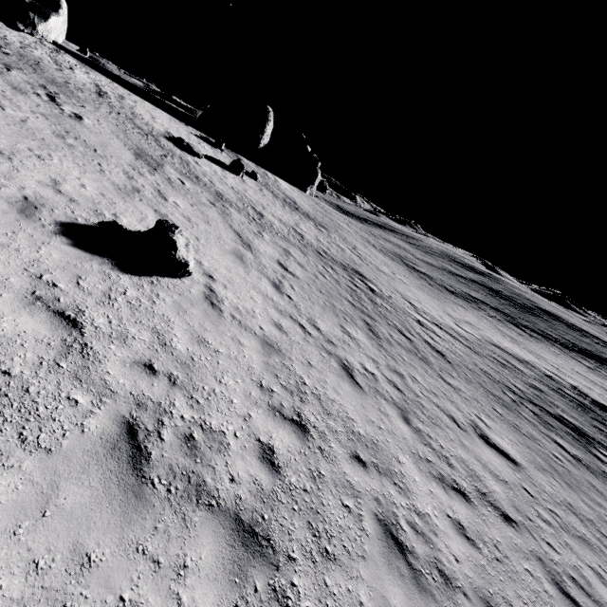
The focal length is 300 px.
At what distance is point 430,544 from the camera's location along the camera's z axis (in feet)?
16.6

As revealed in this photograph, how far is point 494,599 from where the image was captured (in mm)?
4844

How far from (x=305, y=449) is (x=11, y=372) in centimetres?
424

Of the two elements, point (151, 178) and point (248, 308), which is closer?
point (248, 308)

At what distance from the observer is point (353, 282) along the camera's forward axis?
728 inches

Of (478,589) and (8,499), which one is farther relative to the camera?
(478,589)

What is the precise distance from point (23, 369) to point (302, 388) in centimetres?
463

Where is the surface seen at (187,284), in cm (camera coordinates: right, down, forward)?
(-286, -48, 746)

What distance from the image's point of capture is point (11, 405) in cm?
331

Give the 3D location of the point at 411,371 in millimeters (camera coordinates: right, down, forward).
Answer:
(3949, 2487, 11133)

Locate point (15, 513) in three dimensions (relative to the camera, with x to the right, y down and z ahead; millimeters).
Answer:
(-2543, 1856, 2682)

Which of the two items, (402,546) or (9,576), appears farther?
(402,546)

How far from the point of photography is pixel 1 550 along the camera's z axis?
2471 mm

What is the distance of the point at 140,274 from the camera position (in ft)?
21.8

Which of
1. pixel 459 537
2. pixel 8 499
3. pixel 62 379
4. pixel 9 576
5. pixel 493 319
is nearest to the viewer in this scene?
pixel 9 576

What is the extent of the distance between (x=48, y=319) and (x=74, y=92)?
1781 centimetres

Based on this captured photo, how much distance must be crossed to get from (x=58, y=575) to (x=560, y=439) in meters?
17.0

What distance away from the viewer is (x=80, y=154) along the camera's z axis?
32.9 feet

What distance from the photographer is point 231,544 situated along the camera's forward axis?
11.4 feet

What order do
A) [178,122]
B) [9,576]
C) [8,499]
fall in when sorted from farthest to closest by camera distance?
[178,122] → [8,499] → [9,576]

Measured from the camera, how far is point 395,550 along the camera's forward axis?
15.1ft

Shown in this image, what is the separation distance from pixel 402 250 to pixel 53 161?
48.3m

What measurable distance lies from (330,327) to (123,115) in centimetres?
1862
